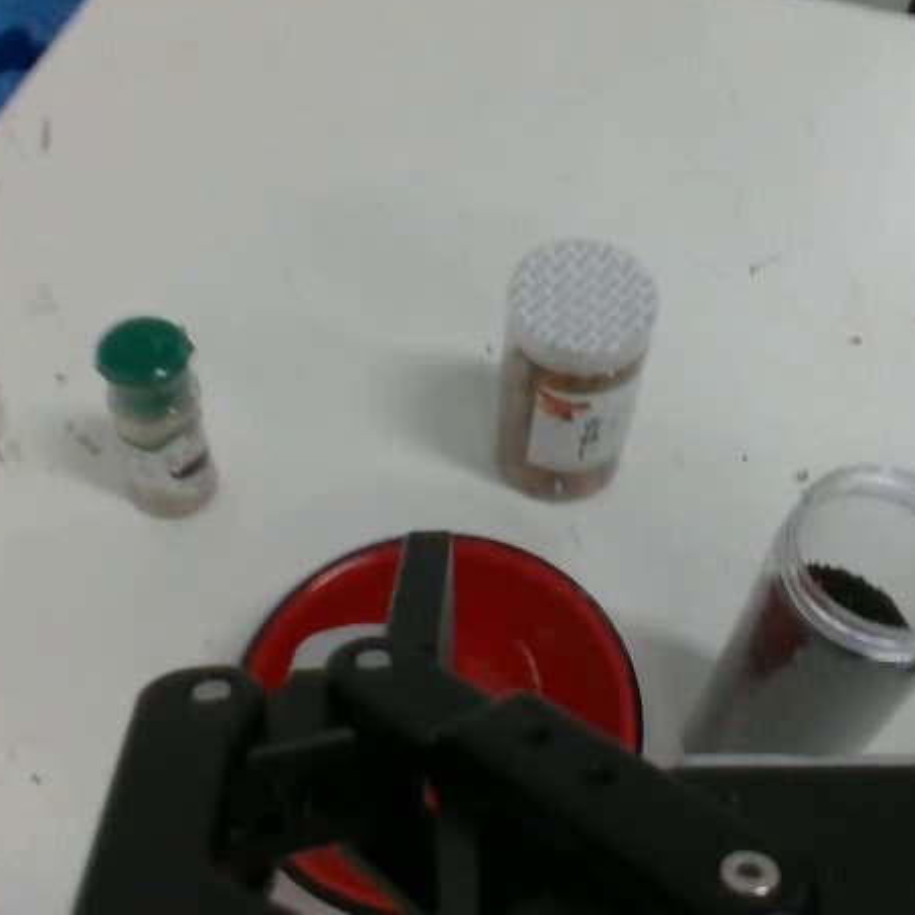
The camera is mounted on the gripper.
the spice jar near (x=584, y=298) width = 5.9 centimeters.
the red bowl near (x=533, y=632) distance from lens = 50.9 centimeters.
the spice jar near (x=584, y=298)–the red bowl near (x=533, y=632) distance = 14.2 centimeters.
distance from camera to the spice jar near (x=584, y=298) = 51.2 centimeters.
